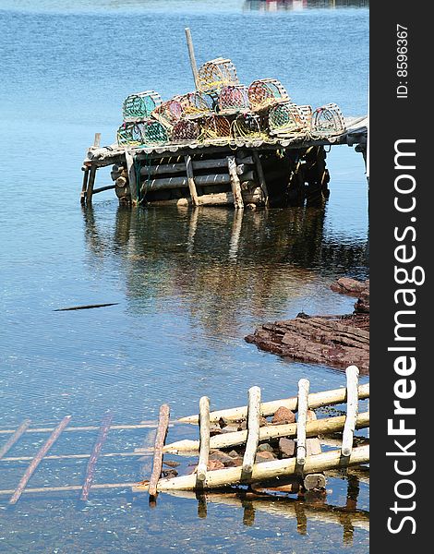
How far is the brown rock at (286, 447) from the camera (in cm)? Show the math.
Endpoints: (285, 437), (285, 458)
Actual span ≈ 26.4 cm
Span in the image = 458 − 437 = 21 px
Focal length ≈ 1150 px
Distance from the camera = focal length × actual span ÷ span in the image = 1150 × 26.4 ÷ 21 = 1445.7 cm
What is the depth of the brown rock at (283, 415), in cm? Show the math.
Endpoints: (272, 416), (295, 416)
Actual span ≈ 32.2 cm
Span in the image = 295 − 272 = 23 px
Distance from the camera = focal length × actual span ÷ span in the image = 1150 × 32.2 ÷ 23 = 1610.0 cm
